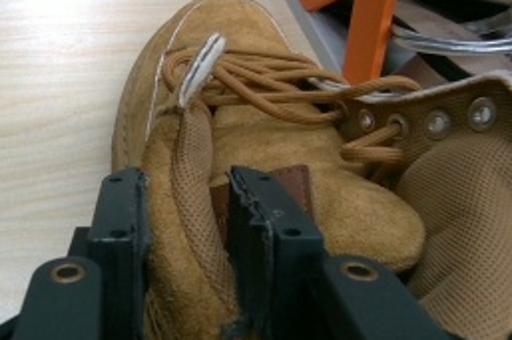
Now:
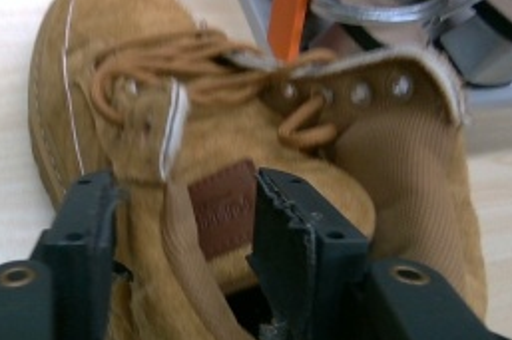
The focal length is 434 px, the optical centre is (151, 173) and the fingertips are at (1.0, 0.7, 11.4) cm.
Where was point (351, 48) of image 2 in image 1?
[434, 80]
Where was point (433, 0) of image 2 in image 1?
out of view
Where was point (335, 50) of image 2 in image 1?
[417, 81]
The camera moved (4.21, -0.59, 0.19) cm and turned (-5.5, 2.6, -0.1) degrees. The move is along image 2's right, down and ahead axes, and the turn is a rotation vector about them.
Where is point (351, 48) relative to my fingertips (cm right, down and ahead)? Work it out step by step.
Match in image 1: (434, 80)
Lens distortion: small
With the camera's turn undone = (434, 80) rotated by (5.5, -2.6, 0.1) degrees = (414, 39)
Parallax in x = 414 - 351 = 63 px
Pixels from centre = 414 - 151 = 263 px
Depth = (focal length * move right - pixels from centre * move ahead) / parallax = (434 * 4.21 - 263 * 0.19) / 63 = (1827.14 - 49.97) / 63 = 1777.17 / 63 = 28.2 cm
Right of the camera ~ 13.2 cm
Down from the camera ~ -8.2 cm
Offset = (right, down, depth) - fingertips = (13.2, -8.2, 28.2) - (1.0, 0.7, 11.4) = (12.2, -8.9, 16.8) cm
Between the fingers? no
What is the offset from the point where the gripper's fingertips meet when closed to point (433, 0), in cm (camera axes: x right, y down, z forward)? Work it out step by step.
Match in image 1: out of view, so can't triangulate
Depth by eye ~ 23.3 cm
Right of the camera ~ 15.3 cm
Down from the camera ~ -9.4 cm
Offset = (right, down, depth) - fingertips = (15.3, -9.4, 23.3) - (1.0, 0.7, 11.4) = (14.3, -10.1, 11.9) cm
Between the fingers? no
